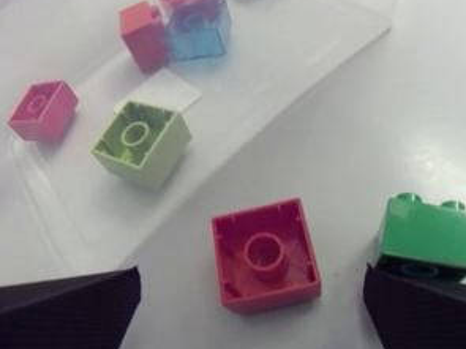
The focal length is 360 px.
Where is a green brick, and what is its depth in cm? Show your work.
Position in the image: (141, 146)
Endpoints: (123, 177), (161, 107)
Span in the image = sqrt((161 - 123)^2 + (177 - 107)^2) = 80 px
Real span: about 3.4 cm
Distance = focal length * real span / span in the image = 360 * 3.4 / 80 = 15.3 cm
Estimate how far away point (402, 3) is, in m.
0.20
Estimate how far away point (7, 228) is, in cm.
17.1
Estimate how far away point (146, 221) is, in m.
0.15
